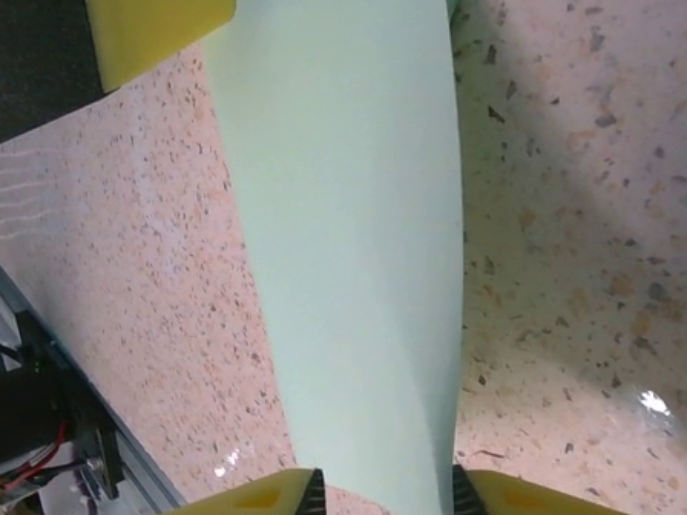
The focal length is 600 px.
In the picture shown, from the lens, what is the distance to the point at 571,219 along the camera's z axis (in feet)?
0.33

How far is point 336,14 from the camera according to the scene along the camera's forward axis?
0.13 m

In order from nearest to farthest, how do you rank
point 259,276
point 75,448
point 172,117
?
point 259,276 → point 172,117 → point 75,448

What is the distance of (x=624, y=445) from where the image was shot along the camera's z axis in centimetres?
10.1

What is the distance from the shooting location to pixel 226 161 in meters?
0.19

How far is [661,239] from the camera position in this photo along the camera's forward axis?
8.8 centimetres

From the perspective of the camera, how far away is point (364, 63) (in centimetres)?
12.8

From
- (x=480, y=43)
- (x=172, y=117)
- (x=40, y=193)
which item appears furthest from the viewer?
(x=40, y=193)

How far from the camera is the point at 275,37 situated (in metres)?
0.15

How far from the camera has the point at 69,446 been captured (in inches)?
18.83

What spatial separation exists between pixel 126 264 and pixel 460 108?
22.0 centimetres

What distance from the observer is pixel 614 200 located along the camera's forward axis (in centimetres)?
9.3

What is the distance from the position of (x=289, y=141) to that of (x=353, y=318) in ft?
0.16

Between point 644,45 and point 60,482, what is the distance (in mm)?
539

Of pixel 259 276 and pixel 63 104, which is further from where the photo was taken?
pixel 259 276

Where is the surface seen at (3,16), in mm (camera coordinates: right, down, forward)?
(-61, -44, 112)

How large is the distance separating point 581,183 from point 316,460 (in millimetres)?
130

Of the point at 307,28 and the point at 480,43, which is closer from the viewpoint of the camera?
the point at 480,43

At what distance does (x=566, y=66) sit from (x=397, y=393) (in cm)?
8.4

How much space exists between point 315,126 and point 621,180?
77 millimetres

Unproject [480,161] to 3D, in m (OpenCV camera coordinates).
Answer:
(0.026, -0.018, 0.112)

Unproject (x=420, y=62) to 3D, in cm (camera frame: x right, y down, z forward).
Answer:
(1.5, -3.8, 11.6)

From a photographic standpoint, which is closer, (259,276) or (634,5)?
(634,5)
